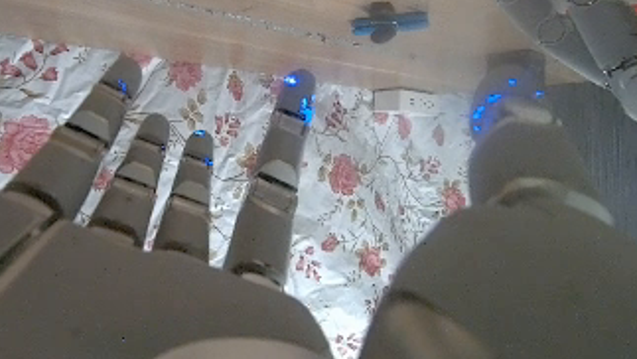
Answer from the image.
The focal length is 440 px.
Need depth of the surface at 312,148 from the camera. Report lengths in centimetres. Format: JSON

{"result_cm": 85.6}

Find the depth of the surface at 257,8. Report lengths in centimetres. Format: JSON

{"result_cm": 43.6}

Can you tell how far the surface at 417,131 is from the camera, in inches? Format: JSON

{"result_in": 44.2}

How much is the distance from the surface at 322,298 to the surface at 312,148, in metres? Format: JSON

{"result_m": 0.265}

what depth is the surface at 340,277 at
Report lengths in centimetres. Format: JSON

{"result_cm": 89.8}

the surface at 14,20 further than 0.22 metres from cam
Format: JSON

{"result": true}

